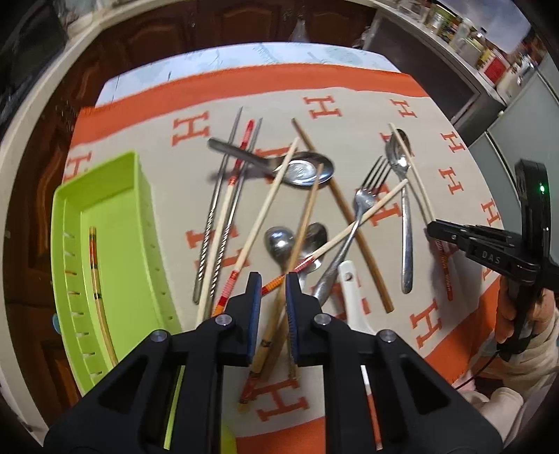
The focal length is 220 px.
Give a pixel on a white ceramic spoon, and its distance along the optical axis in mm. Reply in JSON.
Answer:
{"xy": [351, 296], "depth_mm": 157}

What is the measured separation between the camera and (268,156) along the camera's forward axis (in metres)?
0.222

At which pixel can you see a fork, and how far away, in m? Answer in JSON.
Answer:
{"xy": [360, 209], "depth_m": 0.199}

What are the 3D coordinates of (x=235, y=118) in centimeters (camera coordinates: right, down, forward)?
(-4.7, -12.4, 23.7)

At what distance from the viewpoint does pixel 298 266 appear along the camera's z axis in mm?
176

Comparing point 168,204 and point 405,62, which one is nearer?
point 168,204

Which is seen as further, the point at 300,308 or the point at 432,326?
the point at 432,326

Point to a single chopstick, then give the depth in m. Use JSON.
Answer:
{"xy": [96, 279], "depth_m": 0.153}

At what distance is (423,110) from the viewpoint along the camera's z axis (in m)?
0.304

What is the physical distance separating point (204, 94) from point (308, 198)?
0.203 m

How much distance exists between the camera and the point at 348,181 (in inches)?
8.68

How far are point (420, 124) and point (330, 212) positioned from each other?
265 millimetres

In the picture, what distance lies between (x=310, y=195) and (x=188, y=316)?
15.9cm

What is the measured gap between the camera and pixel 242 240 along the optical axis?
0.620 feet

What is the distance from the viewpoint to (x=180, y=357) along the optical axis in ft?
0.206

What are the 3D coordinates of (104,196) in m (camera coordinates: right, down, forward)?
(-0.186, -0.026, 0.181)

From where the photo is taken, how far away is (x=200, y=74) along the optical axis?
0.266 m

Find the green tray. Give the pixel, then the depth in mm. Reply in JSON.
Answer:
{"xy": [115, 196], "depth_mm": 188}

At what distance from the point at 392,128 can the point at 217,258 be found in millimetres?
294

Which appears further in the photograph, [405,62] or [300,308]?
[405,62]

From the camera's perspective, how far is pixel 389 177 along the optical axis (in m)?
0.230
